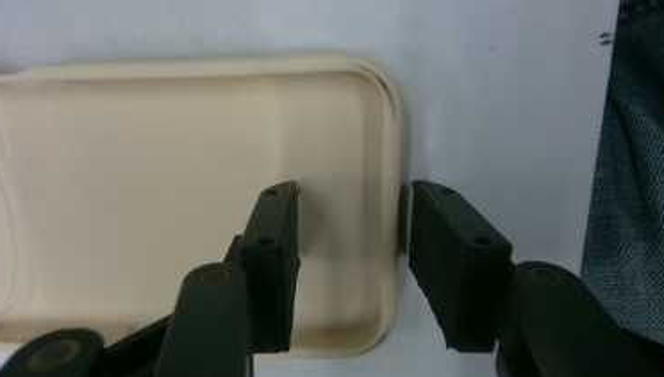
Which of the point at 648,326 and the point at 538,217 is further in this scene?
the point at 648,326

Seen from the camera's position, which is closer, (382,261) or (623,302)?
(382,261)

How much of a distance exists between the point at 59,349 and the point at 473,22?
0.106 metres

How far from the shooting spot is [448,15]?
97 mm

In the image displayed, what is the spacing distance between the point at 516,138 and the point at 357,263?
56 mm

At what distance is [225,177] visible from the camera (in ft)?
0.364

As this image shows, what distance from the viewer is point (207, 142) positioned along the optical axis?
0.109 meters

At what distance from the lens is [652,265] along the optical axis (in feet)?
0.497

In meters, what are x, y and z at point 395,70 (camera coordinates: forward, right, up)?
(0.101, 0.016, 0.031)

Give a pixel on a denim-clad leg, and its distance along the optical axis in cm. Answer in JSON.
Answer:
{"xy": [652, 150], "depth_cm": 15.5}

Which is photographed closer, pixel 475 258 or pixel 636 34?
pixel 475 258

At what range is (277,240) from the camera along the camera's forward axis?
0.070m

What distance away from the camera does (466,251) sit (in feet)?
0.229

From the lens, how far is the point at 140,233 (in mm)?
117

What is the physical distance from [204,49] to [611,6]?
102mm

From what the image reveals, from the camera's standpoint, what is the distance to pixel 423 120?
4.09 inches

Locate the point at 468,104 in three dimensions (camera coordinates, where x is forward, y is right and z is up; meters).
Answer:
(0.102, 0.036, 0.022)
